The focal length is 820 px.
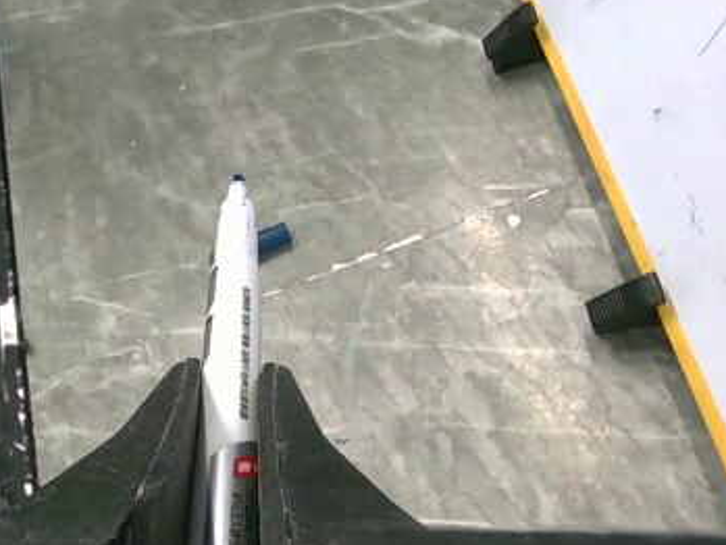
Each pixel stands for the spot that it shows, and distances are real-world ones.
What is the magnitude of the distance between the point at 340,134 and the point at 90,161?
0.487ft

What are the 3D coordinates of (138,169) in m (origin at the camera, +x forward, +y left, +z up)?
(0.451, 0.127, 0.058)

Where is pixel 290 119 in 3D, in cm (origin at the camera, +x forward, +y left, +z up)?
(44.4, 4.0, 8.3)

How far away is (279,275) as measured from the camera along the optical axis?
0.402 meters

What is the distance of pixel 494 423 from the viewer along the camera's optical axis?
35.1 centimetres

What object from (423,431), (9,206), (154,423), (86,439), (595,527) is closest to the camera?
(154,423)

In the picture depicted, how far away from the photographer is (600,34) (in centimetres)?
38.0

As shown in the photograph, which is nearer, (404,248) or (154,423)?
(154,423)

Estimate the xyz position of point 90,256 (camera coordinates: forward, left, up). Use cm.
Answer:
(43.1, 14.8, 0.9)

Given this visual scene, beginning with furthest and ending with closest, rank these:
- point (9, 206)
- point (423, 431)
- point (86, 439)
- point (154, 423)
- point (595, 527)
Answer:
point (9, 206) → point (86, 439) → point (423, 431) → point (595, 527) → point (154, 423)

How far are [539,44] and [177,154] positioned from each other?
0.197 m

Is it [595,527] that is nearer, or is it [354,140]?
[595,527]

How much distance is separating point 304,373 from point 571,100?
0.173m

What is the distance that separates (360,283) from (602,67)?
144 mm

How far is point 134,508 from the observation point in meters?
0.083

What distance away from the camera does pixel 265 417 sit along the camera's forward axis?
121mm

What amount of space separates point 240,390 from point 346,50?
0.356 metres

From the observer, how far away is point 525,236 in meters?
0.386

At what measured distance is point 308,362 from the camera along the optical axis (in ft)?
1.243

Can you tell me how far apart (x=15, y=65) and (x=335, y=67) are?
22.0 cm

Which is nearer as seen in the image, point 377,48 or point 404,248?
point 404,248

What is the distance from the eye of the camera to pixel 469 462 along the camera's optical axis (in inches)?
13.60

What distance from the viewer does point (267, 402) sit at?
127 mm
